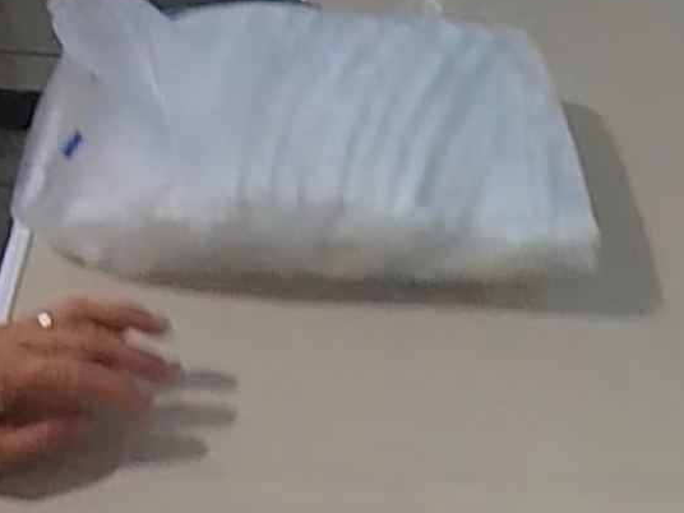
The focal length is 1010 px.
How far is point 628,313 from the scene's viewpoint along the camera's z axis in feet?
2.199

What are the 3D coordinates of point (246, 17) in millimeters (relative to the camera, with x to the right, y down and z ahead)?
(-65, -163, 690)

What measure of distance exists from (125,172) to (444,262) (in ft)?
0.671

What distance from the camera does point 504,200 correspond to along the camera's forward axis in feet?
2.109

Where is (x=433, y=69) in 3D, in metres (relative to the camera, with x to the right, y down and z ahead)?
(0.063, -0.129, 0.700)

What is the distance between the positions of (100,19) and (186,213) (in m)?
0.153

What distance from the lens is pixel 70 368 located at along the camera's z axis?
0.509 metres

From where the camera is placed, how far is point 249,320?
64.1 centimetres

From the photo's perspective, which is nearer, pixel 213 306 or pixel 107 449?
pixel 107 449

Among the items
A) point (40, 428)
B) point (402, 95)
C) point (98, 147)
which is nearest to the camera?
point (40, 428)

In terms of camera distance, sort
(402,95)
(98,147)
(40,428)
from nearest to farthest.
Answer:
(40,428) → (98,147) → (402,95)

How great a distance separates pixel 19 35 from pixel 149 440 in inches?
55.72

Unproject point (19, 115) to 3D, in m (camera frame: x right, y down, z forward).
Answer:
(-0.668, -0.292, 2.103)

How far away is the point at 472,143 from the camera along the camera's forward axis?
672mm

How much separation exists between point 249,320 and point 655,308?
0.903 feet

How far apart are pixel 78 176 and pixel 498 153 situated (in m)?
0.272

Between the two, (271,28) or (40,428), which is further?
(271,28)

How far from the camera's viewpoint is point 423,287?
658 millimetres

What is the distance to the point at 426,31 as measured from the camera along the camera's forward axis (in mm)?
732

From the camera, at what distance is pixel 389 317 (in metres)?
0.655

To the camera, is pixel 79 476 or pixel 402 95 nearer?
pixel 79 476

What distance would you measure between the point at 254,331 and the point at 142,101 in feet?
0.521

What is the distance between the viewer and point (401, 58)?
69.6cm
